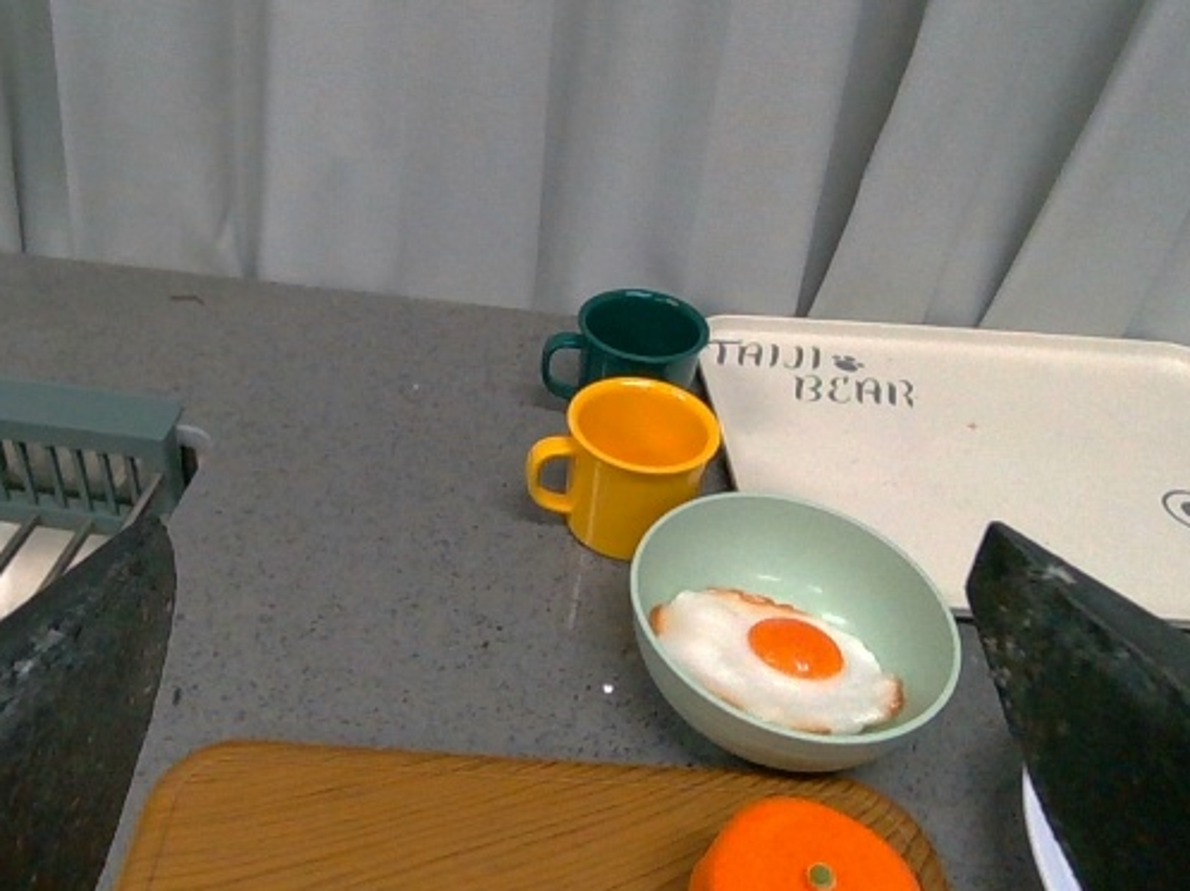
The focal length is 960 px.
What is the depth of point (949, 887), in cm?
34.7
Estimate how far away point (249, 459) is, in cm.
54.2
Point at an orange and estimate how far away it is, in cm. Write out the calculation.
Pixel: (794, 865)
Opposite edges: (696, 865), (906, 865)
Span in pixels = 906 - 696 = 210 px
True span ≈ 6.5 cm
Depth = focal length · true span / span in pixels = 960 · 6.5 / 210 = 29.7 cm
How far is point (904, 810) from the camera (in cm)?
36.8
